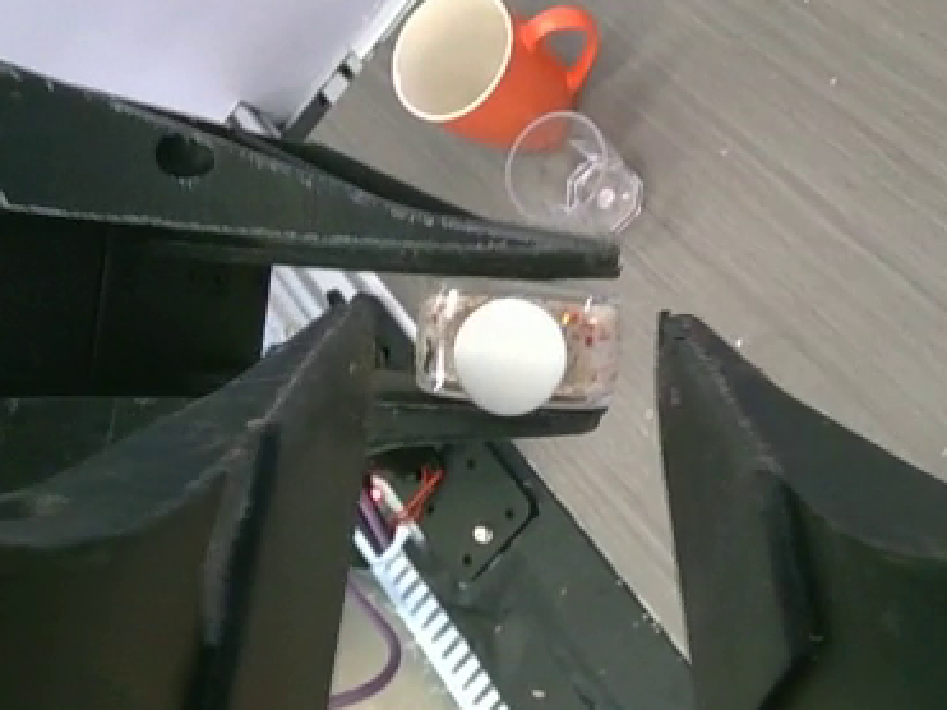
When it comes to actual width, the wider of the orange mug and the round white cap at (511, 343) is the orange mug.
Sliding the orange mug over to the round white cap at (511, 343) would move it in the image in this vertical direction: down.
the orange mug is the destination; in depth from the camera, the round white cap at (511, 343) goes farther
